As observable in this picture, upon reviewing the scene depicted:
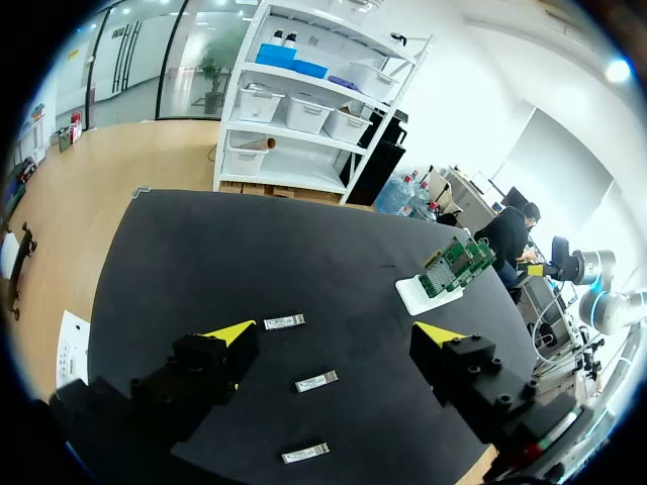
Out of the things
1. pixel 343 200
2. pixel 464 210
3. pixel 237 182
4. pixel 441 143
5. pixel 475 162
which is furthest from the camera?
pixel 464 210

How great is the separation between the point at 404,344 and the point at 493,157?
3546 mm

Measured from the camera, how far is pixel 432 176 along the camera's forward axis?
2.210 metres

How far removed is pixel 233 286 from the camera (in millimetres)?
273

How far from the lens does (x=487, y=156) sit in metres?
2.493

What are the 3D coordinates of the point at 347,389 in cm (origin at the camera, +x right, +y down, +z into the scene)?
(1.8, 19.0, 23.8)

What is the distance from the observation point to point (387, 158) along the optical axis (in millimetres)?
1760

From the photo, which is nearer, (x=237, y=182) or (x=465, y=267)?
(x=465, y=267)

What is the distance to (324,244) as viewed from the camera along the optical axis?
1.342 ft

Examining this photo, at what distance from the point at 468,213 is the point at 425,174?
1113mm

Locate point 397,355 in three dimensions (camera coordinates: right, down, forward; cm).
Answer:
(10.5, 17.6, 30.4)

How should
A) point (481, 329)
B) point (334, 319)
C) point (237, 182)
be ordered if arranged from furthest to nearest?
point (237, 182), point (481, 329), point (334, 319)

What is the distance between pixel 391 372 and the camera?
27.8 centimetres

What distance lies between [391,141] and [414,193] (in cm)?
60.6

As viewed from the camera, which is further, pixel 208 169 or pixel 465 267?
pixel 208 169

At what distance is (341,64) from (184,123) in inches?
83.74

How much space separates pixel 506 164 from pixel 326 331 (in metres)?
3.574

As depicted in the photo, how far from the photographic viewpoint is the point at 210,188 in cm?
140.2

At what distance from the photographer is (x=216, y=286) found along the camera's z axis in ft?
0.854

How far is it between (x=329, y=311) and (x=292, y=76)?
1.368m

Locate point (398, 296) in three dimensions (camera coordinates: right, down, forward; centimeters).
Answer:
(12.8, 9.7, 39.6)

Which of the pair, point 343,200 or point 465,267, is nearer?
point 465,267

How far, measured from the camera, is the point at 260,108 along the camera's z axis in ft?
3.655
